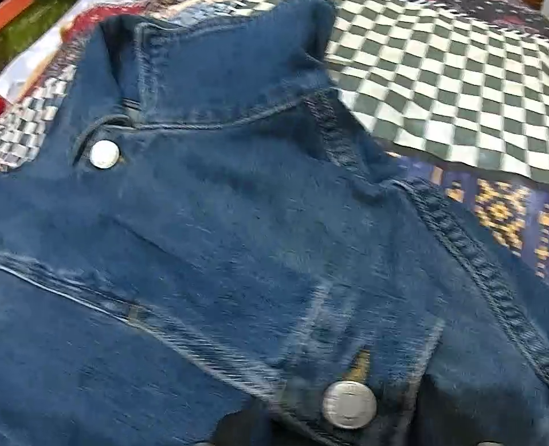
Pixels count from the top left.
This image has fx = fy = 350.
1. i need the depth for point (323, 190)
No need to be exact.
16 centimeters
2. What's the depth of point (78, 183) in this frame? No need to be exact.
19 centimeters
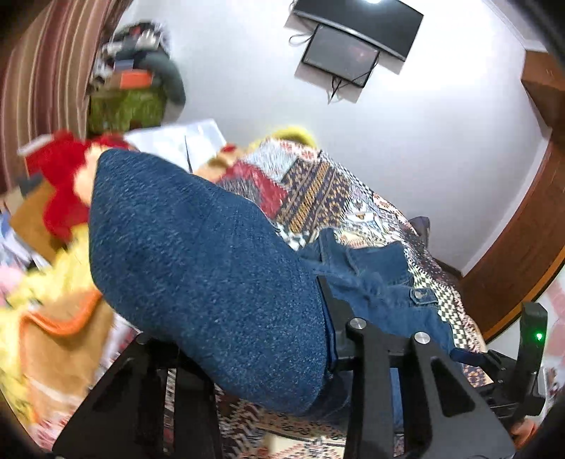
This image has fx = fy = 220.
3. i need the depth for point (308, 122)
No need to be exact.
130 centimeters
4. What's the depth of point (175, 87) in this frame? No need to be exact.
110 centimeters
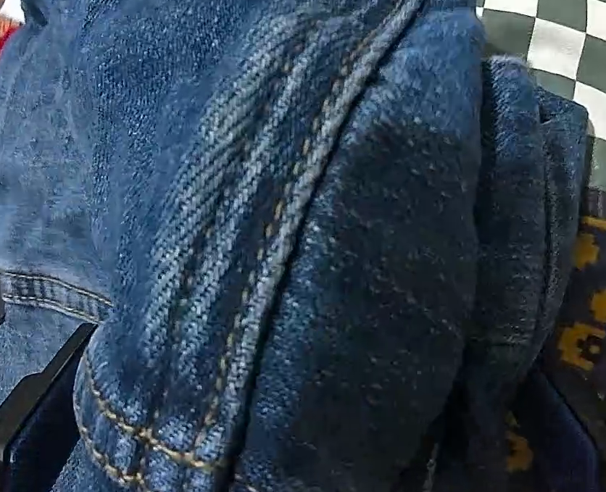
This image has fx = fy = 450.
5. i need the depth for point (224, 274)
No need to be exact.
6 centimeters
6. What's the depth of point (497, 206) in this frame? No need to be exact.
8 centimeters
